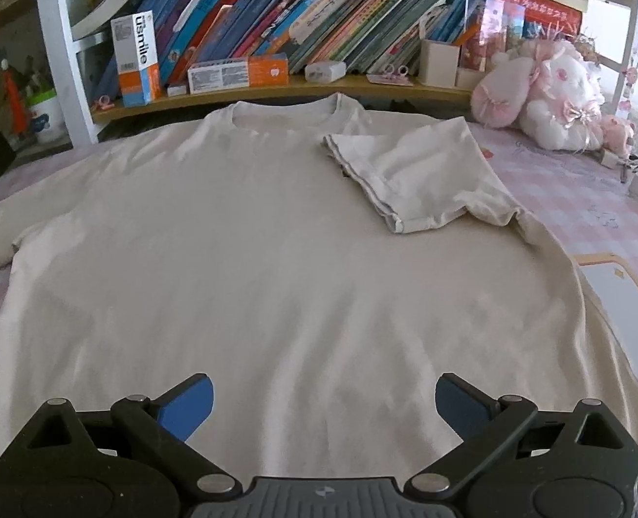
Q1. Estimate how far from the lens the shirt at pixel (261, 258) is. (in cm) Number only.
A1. 26.1

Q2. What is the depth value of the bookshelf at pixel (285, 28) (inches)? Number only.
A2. 18.7

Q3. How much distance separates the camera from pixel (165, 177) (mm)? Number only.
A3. 360

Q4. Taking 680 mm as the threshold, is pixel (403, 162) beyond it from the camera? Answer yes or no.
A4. No.

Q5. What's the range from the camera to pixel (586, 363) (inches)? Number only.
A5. 7.3

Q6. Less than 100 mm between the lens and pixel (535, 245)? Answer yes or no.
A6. No.

